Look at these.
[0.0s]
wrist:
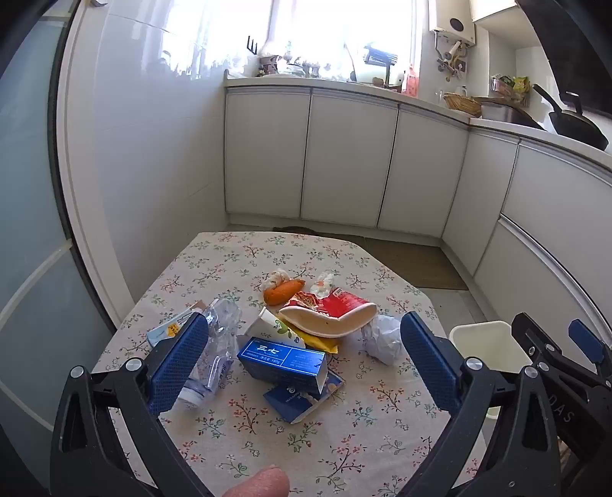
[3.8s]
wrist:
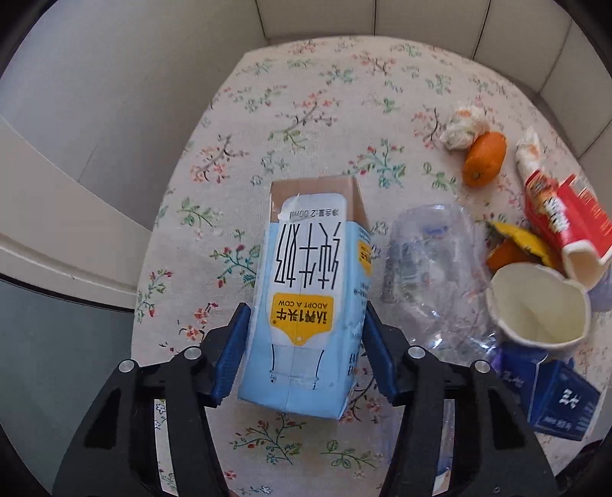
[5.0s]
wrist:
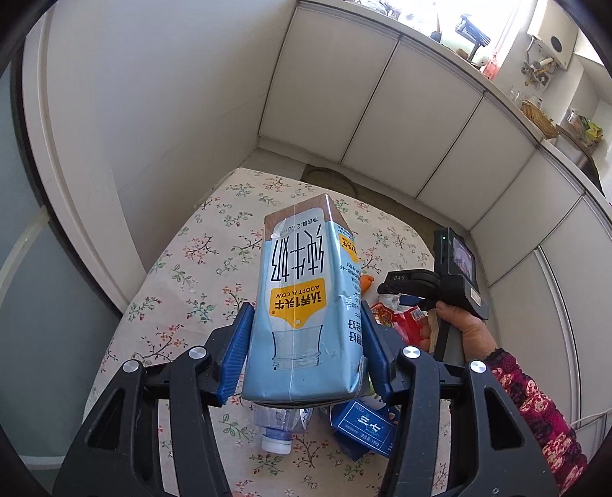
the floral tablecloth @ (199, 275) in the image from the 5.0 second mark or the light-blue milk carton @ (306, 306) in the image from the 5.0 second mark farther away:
The floral tablecloth
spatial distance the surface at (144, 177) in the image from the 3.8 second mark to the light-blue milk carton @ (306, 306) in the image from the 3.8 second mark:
346 millimetres
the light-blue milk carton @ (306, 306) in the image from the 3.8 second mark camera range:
97 millimetres
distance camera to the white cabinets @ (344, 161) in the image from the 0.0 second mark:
1037 millimetres
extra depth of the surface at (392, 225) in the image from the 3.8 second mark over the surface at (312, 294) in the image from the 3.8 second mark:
56 millimetres
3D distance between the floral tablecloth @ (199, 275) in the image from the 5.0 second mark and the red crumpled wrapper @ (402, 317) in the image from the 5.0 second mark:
306 millimetres
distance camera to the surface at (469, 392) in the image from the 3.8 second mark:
54 millimetres
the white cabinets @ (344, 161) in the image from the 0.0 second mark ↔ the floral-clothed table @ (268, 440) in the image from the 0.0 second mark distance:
1068 millimetres
